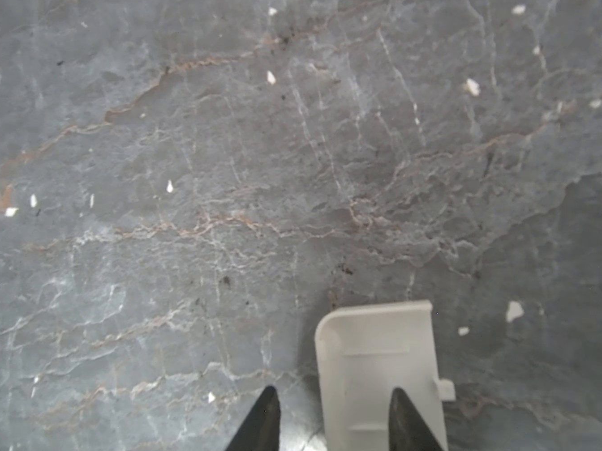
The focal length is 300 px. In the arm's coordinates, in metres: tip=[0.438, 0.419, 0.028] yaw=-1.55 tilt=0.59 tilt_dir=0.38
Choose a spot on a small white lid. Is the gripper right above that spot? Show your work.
Small white lid: pixel (375, 341)
Where the gripper would land: (338, 387)
Gap right in the image ≈ 0.012 m
Gap up in the image ≈ 0.016 m
Image right, in the arm's axes = (cos(yaw), sin(yaw)) = (cos(-1.55), sin(-1.55)) = (0.021, -1.000)
Image up, in the arm's axes = (-sin(yaw), cos(yaw)) = (1.000, 0.021)
Move = gap right × image right + gap up × image up = 0.012 × (0.021, -1.000) + 0.016 × (1.000, 0.021) = (0.016, -0.012) m
New position = tip + move = (0.438, 0.419) + (0.016, -0.012) = (0.454, 0.407) m
Length of the move = √(0.016² + (-0.012)²) = 0.02000 m
Lined up (within 0.02 m)? 0.02000 ≥ 0.02, so no
